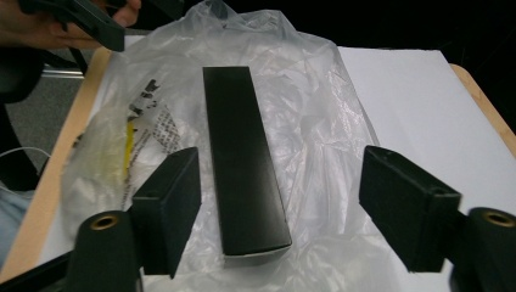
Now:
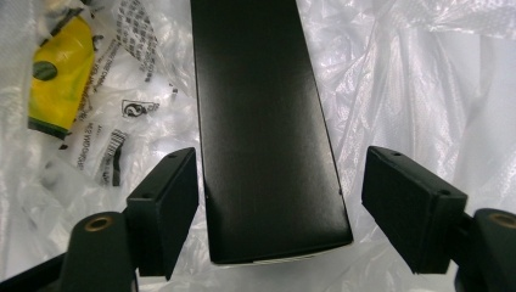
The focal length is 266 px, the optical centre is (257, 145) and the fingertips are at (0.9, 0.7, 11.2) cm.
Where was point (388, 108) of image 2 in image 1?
[315, 182]
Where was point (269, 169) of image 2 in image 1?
[251, 208]
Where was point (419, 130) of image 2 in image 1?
[331, 195]
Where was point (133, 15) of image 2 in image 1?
[166, 121]
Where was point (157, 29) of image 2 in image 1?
[178, 129]
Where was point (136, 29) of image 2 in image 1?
[167, 129]
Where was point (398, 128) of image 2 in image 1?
[321, 193]
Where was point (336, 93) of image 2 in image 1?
[285, 171]
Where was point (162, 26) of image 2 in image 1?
[180, 126]
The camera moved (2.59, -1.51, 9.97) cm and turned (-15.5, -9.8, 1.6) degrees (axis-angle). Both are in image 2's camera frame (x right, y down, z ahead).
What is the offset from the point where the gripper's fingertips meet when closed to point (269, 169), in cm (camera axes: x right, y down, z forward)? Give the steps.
In image 1: (251, 208)
Lens distortion: small
Corrected for the turn = (251, 208) rotated by (15.5, 9.8, -1.6) degrees = (297, 135)
Parallax in y = 135 - 169 = -34 px
Pixels from centre = 135 - 145 = -10 px
Depth = (focal length × move down - pixels from centre × move ahead) / parallax = (266 × (-1.51) - (-10) × 9.97) / (-34) = (-401.66 - (-99.7)) / (-34) = -301.96 / (-34) = 8.9 cm
Right of the camera = (x - centre x) × depth / focal length = (269 - 257) × 8.9 / 266 = 0.4 cm
Down from the camera = (y - centre y) × depth / focal length = (169 - 145) × 8.9 / 266 = 0.8 cm
Offset = (right, down, depth) - fingertips = (0.4, 0.8, 8.9) - (0.9, 0.7, 11.2) = (-0.5, 0.1, -2.3) cm
Is that point where the fingertips would close? yes
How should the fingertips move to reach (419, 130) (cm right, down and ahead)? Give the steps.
In image 1: (331, 195)
Lens distortion: small
Corrected for the turn = (331, 195) rotated by (15.5, 9.8, -1.6) degrees = (382, 120)
Parallax in x = 382 - 419 = -37 px
Pixels from centre = 382 - 257 = 125 px
Depth = (focal length × move right - pixels from centre × move ahead) / parallax = (266 × 2.59 - 125 × 9.97) / (-37) = (688.94 - 1246.25) / (-37) = -557.31 / (-37) = 15.1 cm
Right of the camera = (x - centre x) × depth / focal length = (419 - 257) × 15.1 / 266 = 9.2 cm
Down from the camera = (y - centre y) × depth / focal length = (130 - 145) × 15.1 / 266 = -0.9 cm
Offset = (right, down, depth) - fingertips = (9.2, -0.9, 15.1) - (0.9, 0.7, 11.2) = (8.3, -1.6, 3.9) cm
Is that point where the fingertips would close? no
